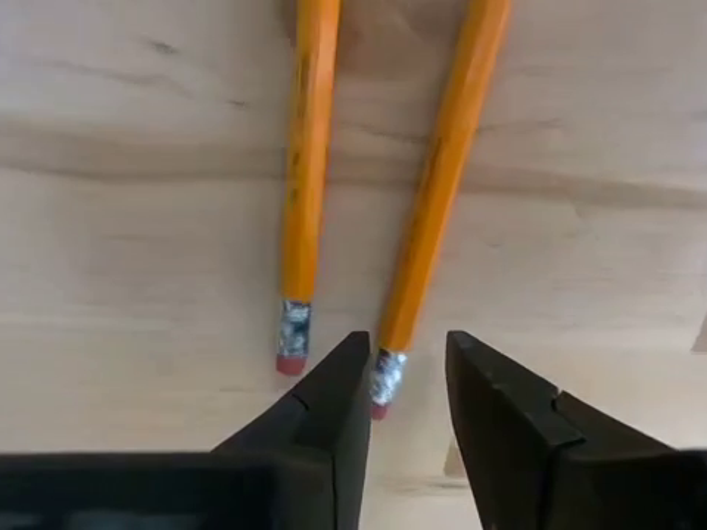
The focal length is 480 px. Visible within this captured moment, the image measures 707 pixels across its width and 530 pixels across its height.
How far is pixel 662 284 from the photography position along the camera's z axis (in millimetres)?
118

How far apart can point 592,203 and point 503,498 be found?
0.069 meters

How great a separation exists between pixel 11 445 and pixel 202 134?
0.086 meters

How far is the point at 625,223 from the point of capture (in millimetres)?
110

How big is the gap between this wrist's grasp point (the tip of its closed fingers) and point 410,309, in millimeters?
9

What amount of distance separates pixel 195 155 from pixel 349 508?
0.069 meters

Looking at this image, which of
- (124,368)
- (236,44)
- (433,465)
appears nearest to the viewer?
(236,44)

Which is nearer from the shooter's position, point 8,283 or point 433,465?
point 8,283

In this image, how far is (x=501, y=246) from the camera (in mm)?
109

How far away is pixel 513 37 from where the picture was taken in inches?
3.62

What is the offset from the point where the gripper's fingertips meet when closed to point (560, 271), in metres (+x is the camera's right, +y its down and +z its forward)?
(0.035, -0.017, 0.004)

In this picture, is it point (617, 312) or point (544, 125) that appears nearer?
point (544, 125)

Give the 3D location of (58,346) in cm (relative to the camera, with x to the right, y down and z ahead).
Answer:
(-6.4, 1.8, 10.4)

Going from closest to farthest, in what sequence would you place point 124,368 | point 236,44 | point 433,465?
point 236,44, point 124,368, point 433,465

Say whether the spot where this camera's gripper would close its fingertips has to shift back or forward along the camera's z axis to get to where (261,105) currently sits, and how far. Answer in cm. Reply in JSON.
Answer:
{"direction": "back", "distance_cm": 1.7}

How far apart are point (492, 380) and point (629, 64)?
0.072 m

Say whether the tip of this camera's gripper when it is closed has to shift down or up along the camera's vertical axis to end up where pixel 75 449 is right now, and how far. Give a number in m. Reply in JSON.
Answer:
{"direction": "down", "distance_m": 0.025}

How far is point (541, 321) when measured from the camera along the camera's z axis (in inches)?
4.64

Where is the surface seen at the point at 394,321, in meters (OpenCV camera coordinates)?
(0.009, 0.013, 0.110)

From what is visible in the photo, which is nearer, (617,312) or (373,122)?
(373,122)

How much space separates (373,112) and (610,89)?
51 mm

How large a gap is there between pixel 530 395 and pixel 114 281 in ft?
0.275

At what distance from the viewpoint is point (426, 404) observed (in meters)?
0.123

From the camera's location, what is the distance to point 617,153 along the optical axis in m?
0.104

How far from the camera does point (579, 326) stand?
4.72 inches

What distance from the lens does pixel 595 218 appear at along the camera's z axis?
10.9cm

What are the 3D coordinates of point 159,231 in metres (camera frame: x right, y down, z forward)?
(-0.039, -0.007, 0.098)
